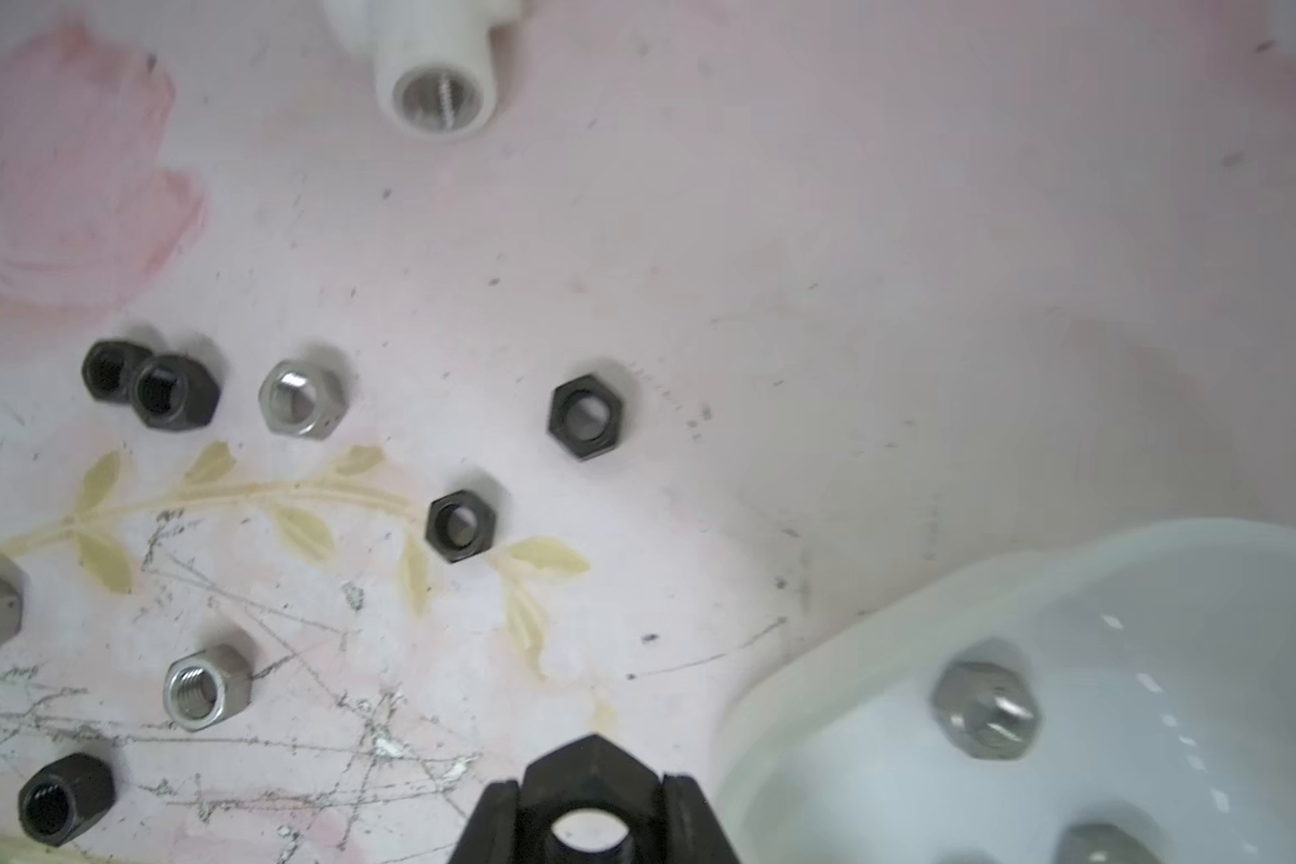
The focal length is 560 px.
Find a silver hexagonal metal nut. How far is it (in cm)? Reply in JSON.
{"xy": [299, 393], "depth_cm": 20.6}
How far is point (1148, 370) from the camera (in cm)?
17.9
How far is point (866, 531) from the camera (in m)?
0.184
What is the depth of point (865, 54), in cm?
19.4
